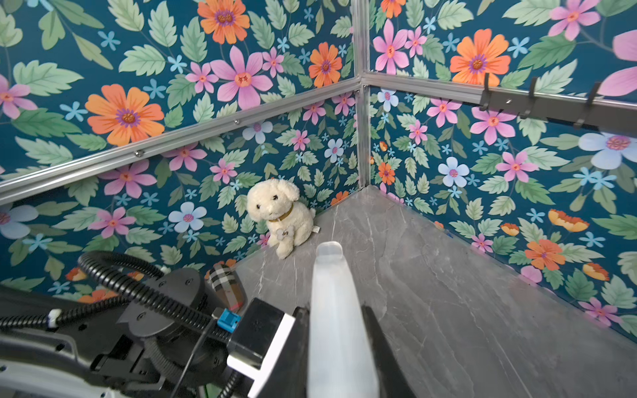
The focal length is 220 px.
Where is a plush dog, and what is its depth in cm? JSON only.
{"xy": [273, 196], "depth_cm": 63.6}
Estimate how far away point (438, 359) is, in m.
0.460
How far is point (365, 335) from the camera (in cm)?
8.1
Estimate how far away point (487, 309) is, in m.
0.521
